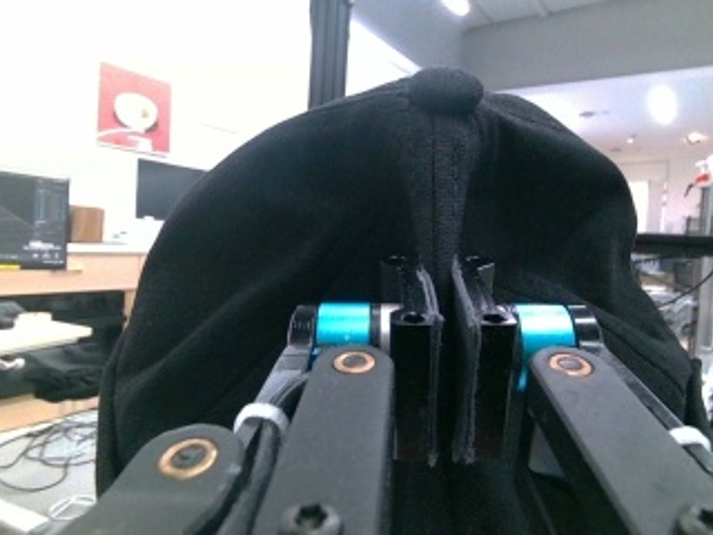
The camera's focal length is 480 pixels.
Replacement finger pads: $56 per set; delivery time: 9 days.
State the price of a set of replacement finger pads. A set of replacement finger pads costs $56.
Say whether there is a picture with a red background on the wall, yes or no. Yes, there is.
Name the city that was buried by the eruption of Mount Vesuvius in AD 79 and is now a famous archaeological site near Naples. The city was Pompeii.
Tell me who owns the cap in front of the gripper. I can't tell from the photo who owns the cap.
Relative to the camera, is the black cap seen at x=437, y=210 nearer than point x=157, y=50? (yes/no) Yes.
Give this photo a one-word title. Headwear
